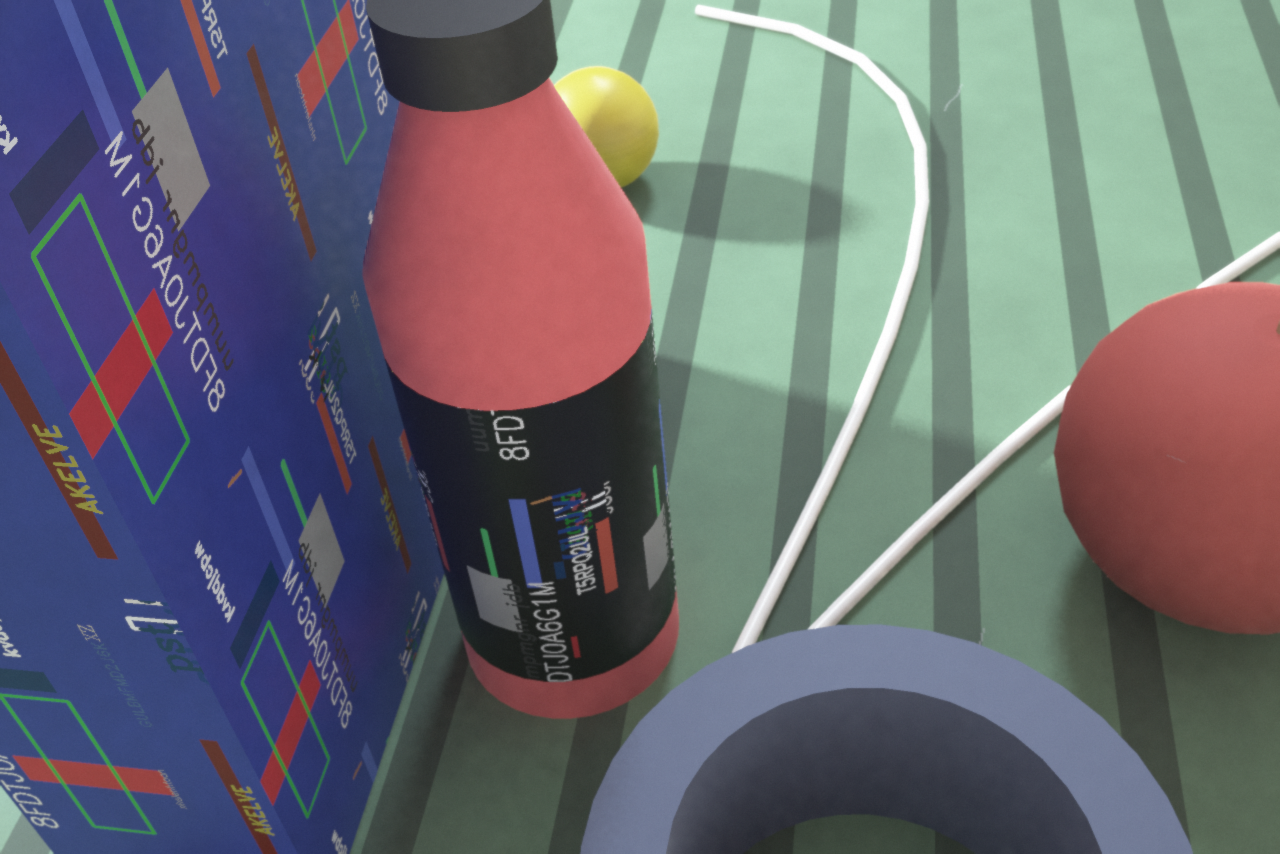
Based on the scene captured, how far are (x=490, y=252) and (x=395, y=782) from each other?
0.459 feet

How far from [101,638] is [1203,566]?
217 mm

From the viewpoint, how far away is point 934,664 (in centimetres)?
25.7

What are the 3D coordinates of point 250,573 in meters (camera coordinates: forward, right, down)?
(0.234, -0.070, 0.026)

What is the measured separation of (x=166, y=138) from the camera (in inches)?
7.81

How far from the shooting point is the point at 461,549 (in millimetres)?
277

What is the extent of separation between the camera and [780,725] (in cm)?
25.8

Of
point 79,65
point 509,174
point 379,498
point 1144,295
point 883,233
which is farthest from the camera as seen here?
point 883,233

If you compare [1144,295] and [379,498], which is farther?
[1144,295]

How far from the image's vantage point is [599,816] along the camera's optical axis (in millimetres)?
239

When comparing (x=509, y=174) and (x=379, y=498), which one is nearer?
(x=509, y=174)

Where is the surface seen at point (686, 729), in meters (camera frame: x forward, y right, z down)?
(0.251, 0.009, 0.058)

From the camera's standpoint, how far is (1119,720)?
0.300 m

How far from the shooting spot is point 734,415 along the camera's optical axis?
1.254 ft

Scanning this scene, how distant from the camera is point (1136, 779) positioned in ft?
0.775

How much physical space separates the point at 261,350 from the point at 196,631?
0.167 feet

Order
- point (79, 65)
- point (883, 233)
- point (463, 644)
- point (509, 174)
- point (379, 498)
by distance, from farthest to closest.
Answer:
point (883, 233) → point (463, 644) → point (379, 498) → point (509, 174) → point (79, 65)

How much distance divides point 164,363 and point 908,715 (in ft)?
0.505

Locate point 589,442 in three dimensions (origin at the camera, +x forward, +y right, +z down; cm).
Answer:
(25.3, -1.0, 0.3)

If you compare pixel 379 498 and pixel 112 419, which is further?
pixel 379 498

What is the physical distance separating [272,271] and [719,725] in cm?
11.9

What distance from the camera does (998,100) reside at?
49.5 cm

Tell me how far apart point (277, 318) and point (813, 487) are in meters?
0.169
